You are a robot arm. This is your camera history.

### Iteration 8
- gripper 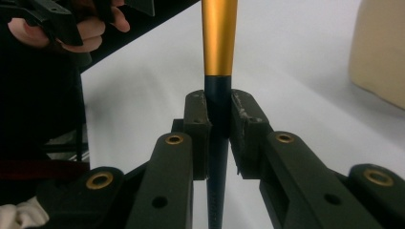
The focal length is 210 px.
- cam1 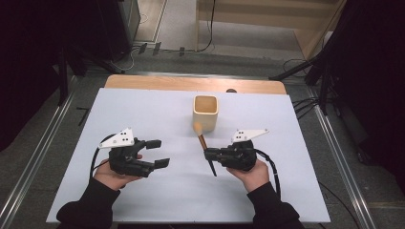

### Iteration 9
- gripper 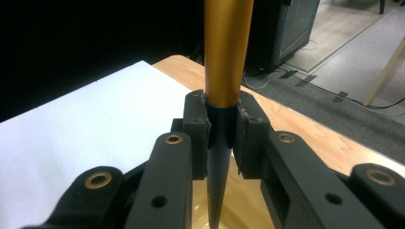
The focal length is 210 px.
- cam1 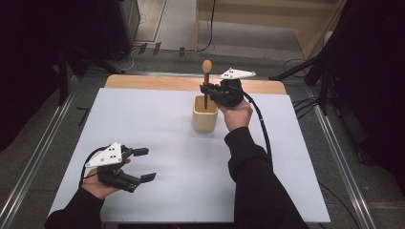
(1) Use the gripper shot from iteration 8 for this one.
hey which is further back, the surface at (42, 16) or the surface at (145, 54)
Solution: The surface at (145, 54)
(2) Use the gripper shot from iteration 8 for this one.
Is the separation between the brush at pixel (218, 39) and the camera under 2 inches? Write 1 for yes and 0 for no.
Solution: 0
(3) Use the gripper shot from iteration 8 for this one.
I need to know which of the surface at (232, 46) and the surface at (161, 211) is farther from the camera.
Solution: The surface at (232, 46)
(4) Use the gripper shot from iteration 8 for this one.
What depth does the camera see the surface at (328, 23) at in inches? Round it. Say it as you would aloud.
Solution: Eleven inches
